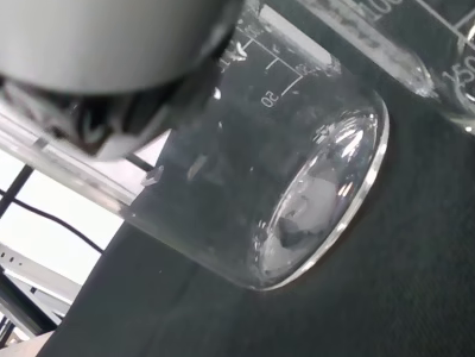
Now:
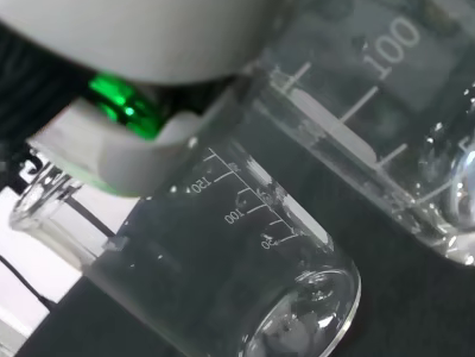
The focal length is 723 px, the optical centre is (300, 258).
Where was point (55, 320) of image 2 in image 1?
[100, 269]
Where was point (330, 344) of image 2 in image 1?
[355, 200]
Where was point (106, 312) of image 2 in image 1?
[141, 246]
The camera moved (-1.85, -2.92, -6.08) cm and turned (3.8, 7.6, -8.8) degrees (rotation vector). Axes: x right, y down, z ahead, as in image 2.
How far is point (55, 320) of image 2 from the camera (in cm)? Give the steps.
Match in image 1: (100, 269)
Lens distortion: small
Without the rotation = (100, 269) rotated by (-3.8, -7.6, 8.8) degrees = (-11, 279)
Parallax in x = -11 - 55 = -66 px
Pixels from centre = -11 - 300 = -311 px
Depth = (focal length × move right - pixels from centre × move ahead) / parallax = (723 × (-1.85) - (-311) × (-6.08)) / (-66) = (-1337.55 - 1890.88) / (-66) = -3228.43 / (-66) = 48.9 cm
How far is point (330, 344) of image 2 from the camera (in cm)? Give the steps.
Match in image 1: (355, 200)
Lens distortion: small
Without the rotation = (355, 200) rotated by (-3.8, -7.6, 8.8) degrees = (264, 250)
Parallax in y = 250 - 344 = -94 px
Pixels from centre = 250 - 258 = -8 px
Depth = (focal length × move down - pixels from centre × move ahead) / parallax = (723 × (-2.92) - (-8) × (-6.08)) / (-94) = (-2111.16 - 48.64) / (-94) = -2159.8 / (-94) = 23.0 cm
